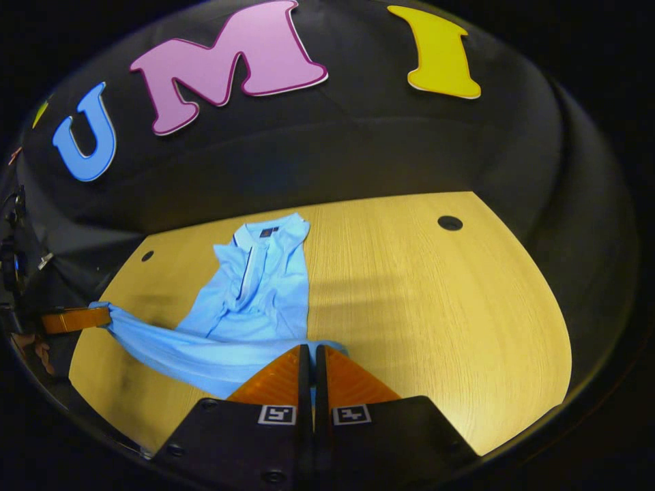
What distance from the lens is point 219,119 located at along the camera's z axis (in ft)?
1.030

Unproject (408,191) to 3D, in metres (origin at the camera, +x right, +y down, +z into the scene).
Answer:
(0.206, -0.153, 0.512)

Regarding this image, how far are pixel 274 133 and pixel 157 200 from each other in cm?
39.6

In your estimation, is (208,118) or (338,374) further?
(208,118)

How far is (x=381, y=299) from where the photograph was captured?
0.979 ft

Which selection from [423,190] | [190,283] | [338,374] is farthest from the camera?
[423,190]

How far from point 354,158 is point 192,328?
47.3cm

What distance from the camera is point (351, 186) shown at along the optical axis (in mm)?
498

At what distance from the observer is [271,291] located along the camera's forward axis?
325 millimetres

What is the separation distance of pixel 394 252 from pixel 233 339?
0.303 meters

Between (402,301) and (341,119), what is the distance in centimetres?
37.1

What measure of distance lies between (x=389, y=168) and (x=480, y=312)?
1.230 ft

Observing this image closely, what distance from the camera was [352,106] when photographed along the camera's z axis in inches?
12.81

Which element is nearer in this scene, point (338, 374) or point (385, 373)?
point (338, 374)

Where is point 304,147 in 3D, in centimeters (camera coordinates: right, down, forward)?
(-4.3, -22.5, 39.9)

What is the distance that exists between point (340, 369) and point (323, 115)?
1.392ft

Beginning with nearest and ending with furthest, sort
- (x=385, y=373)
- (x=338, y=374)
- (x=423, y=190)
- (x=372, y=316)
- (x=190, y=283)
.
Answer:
(x=338, y=374) < (x=385, y=373) < (x=372, y=316) < (x=190, y=283) < (x=423, y=190)

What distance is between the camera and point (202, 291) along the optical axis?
1.076 feet

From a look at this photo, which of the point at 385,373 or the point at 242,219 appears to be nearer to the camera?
the point at 385,373

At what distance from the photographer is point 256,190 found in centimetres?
49.1

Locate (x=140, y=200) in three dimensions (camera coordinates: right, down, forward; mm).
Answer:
(-535, -156, 444)

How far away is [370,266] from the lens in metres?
0.354

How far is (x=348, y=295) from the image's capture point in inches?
12.37
